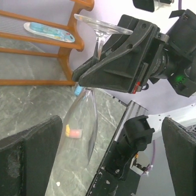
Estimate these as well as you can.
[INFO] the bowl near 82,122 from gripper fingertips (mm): 100
